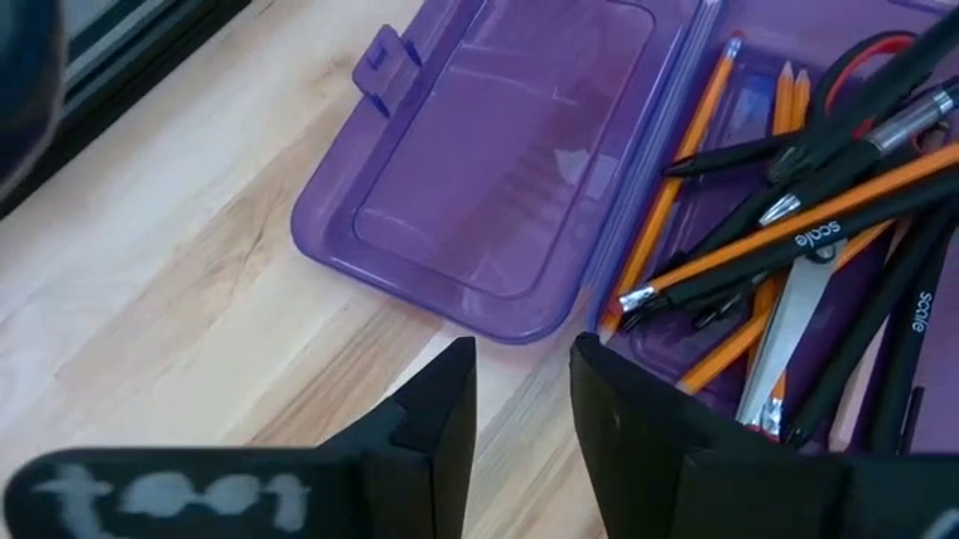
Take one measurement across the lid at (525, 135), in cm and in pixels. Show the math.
Physical size: about 15.2 cm
Edges: (359, 63), (645, 187)
Apparent size = sqrt((645 - 359)^2 + (187 - 63)^2) = 312 px
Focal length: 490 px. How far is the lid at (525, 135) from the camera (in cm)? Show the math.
Depth = focal length * physical size / apparent size = 490 * 15.2 / 312 = 23.9 cm
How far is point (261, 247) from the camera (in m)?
0.243
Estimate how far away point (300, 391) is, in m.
0.219
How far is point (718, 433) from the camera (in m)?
0.063
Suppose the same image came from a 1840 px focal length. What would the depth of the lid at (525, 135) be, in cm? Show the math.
Depth = focal length * physical size / apparent size = 1840 * 15.2 / 312 = 89.6 cm
